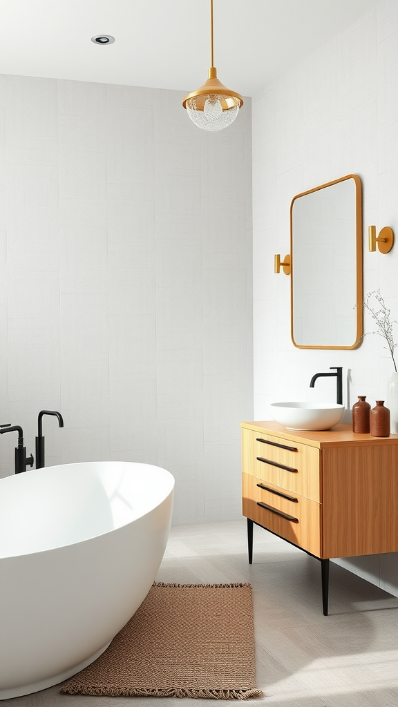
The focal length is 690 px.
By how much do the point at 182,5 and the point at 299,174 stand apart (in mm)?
1224

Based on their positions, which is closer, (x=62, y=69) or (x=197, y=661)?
(x=197, y=661)

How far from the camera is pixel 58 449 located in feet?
14.5

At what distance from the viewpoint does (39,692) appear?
2.41m

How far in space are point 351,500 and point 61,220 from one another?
2.54 meters

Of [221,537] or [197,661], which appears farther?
[221,537]

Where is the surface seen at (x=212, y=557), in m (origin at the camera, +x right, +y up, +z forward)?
(0.08, -1.16, 3.95)

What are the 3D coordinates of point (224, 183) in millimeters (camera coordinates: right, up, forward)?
(174, 1168, 4773)

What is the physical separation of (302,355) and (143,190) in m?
1.52

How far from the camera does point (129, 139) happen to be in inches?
179

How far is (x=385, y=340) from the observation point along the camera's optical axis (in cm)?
337

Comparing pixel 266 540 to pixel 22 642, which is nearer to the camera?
pixel 22 642

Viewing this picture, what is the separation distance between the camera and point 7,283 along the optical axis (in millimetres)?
4289

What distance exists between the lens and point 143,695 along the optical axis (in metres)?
2.40

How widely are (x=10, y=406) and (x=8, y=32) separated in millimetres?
2138

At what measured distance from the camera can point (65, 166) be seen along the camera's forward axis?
4410mm

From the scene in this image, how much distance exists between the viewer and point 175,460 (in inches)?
184

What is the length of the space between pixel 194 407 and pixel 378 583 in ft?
5.76

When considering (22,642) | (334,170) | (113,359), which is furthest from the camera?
(113,359)

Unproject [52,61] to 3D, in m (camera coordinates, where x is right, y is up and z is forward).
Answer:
(-0.87, 1.73, 4.11)

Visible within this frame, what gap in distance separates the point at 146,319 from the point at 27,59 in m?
1.72

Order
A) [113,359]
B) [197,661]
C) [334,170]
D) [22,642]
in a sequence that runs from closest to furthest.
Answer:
[22,642], [197,661], [334,170], [113,359]

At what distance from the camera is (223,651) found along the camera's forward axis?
2705 mm
